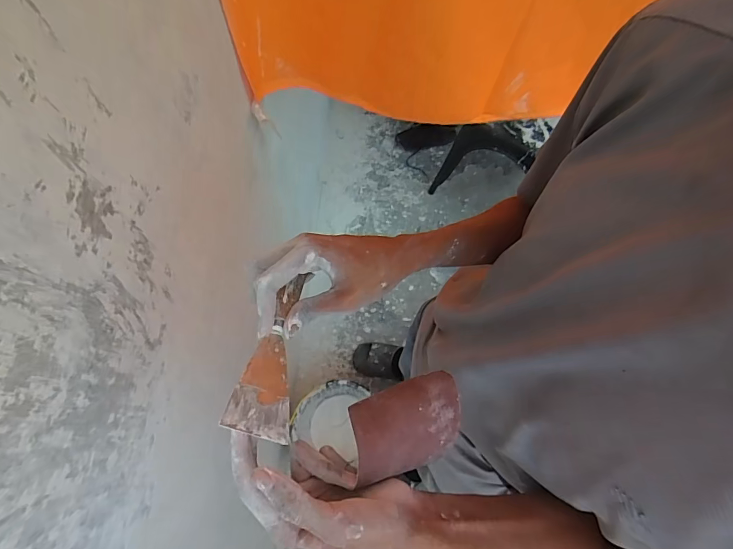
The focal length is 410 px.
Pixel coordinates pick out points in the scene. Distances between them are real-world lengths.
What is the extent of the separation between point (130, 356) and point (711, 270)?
1.515 ft

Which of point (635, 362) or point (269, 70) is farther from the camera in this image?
point (269, 70)

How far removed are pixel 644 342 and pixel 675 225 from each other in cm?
6.2

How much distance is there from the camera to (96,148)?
33.6 centimetres

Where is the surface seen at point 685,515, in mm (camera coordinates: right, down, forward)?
(164, 124, 208)

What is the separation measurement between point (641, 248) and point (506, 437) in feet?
0.715

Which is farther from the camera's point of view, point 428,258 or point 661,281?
point 428,258

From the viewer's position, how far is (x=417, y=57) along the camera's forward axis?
678 millimetres

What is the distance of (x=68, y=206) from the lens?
0.310m

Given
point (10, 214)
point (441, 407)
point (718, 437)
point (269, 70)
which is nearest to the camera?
point (718, 437)

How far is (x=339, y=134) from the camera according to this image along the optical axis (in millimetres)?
1824

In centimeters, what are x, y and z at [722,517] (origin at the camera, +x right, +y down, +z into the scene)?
(17.0, 11.6, 19.4)

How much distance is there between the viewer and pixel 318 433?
132.7cm

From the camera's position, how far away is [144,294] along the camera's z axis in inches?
16.84

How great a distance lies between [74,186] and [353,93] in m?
0.554

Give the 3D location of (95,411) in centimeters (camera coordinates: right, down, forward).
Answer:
(-23.9, 12.1, 35.8)

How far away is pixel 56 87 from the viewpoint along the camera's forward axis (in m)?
0.289

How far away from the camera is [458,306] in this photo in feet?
1.667

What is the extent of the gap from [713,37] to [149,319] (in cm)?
50.5

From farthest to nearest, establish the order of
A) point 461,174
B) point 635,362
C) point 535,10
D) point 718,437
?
point 461,174, point 535,10, point 635,362, point 718,437

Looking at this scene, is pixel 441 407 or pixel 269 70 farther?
pixel 269 70

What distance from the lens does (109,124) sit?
0.350 m

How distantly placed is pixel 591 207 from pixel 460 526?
25.8 centimetres
